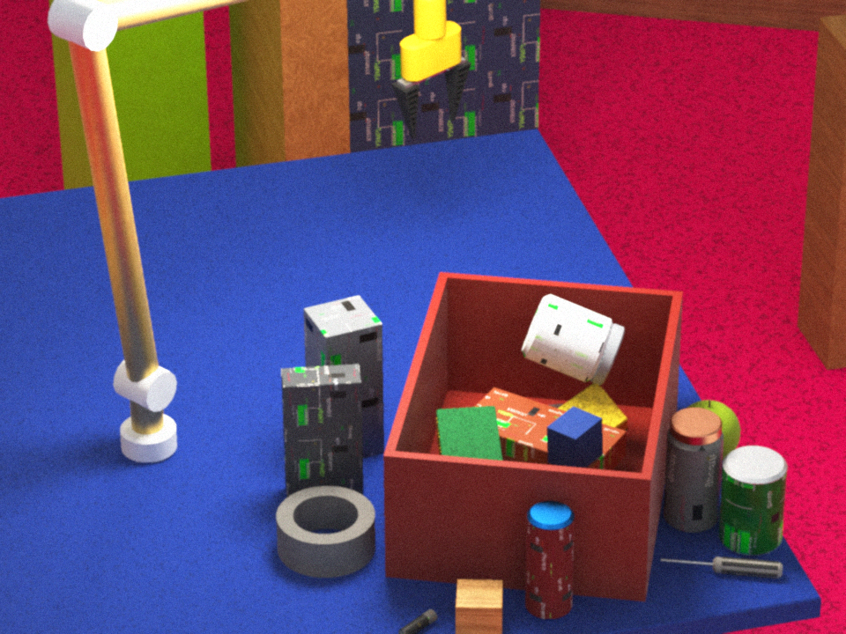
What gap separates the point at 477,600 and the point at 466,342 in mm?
491

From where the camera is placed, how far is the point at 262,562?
11.220 ft

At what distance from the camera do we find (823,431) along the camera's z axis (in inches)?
199.00

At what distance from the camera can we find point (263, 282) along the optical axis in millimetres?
3944

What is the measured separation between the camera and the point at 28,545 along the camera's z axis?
345.0cm

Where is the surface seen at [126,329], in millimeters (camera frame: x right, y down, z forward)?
(-351, 15, 3491)

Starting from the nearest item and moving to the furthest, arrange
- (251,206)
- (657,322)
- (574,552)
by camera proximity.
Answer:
(574,552) < (657,322) < (251,206)

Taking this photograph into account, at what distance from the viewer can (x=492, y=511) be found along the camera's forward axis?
130.71 inches

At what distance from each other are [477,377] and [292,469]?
1.072 ft

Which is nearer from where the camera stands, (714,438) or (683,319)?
(714,438)

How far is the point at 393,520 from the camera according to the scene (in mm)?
3350

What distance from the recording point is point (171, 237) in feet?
13.27

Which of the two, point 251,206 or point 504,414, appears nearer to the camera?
point 504,414

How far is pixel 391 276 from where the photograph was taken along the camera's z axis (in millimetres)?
3954

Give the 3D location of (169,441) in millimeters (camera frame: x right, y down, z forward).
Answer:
(-308, 152, 3585)

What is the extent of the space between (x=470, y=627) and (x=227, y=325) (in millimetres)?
733

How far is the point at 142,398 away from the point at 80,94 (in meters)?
0.42
